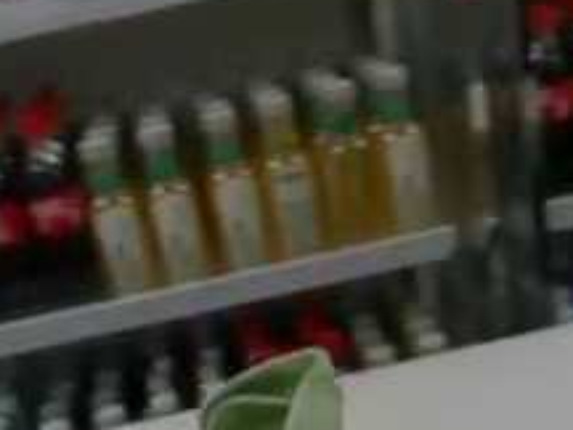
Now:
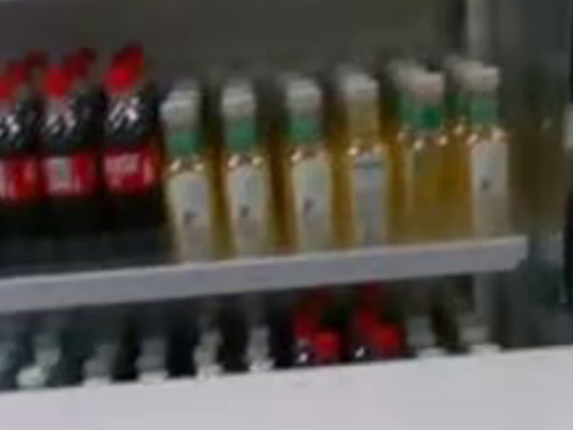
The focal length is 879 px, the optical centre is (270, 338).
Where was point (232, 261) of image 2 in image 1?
[170, 288]
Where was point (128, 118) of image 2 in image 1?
[47, 161]
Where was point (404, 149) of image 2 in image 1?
[324, 156]
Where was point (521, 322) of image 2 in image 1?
[465, 305]
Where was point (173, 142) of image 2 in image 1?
[95, 179]
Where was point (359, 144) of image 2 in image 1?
[279, 157]
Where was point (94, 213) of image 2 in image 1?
[27, 259]
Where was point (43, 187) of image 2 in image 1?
out of view
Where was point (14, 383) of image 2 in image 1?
out of view
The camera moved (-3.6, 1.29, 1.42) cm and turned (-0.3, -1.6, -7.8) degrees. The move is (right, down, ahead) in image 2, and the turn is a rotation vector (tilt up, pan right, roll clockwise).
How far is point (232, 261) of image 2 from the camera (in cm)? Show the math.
In image 1: (170, 288)
Lens distortion: small
Corrected for the turn = (170, 288) rotated by (0.3, 1.6, 7.8) degrees = (203, 272)
Shift in x = 203 - 232 = -29 px
Pixels from centre = 203 - 270 = -67 px
Depth = (focal length * move right - pixels from centre * move ahead) / shift = (879 * (-3.6) - (-67) * 1.42) / (-29) = (-3164.4 - (-95.14)) / (-29) = -3069.26 / (-29) = 105.8 cm
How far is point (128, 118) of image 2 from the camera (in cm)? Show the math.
In image 1: (47, 161)
Lens distortion: small
Corrected for the turn = (47, 161) rotated by (0.3, 1.6, 7.8) degrees = (99, 131)
Shift in x = 99 - 128 = -29 px
Pixels from centre = 99 - 270 = -171 px
Depth = (focal length * move right - pixels from centre * move ahead) / shift = (879 * (-3.6) - (-171) * 1.42) / (-29) = (-3164.4 - (-242.82)) / (-29) = -2921.58 / (-29) = 100.7 cm
